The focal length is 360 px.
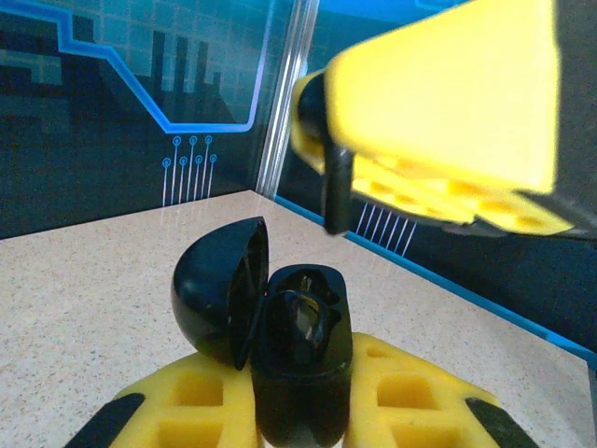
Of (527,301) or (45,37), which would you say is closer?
(45,37)

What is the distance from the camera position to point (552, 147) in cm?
5.6

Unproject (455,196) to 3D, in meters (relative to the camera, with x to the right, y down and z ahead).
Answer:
(0.032, -0.005, 0.073)

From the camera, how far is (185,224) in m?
0.641

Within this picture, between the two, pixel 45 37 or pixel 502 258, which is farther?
pixel 502 258

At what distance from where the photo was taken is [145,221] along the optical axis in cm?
61.5

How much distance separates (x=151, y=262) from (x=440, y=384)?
508 mm

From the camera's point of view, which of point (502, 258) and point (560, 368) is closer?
point (560, 368)

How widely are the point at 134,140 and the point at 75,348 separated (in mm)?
349

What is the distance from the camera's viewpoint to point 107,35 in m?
0.490

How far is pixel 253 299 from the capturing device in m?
0.079

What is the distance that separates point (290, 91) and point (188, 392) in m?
0.795

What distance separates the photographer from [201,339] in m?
0.065

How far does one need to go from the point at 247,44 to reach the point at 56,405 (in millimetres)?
636

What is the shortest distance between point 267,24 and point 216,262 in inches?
29.54

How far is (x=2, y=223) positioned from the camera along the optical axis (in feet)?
1.574

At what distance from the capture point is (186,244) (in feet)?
1.902

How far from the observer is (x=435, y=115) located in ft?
0.189

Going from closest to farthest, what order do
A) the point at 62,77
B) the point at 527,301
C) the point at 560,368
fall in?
the point at 62,77 < the point at 560,368 < the point at 527,301

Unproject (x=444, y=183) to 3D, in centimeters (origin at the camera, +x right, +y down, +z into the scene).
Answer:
(2.8, -0.8, 6.9)

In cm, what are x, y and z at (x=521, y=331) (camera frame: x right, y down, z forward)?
(35.6, 17.3, 57.3)

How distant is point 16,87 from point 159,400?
20.76 inches

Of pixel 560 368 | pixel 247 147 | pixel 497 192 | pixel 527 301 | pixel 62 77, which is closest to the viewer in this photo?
pixel 497 192
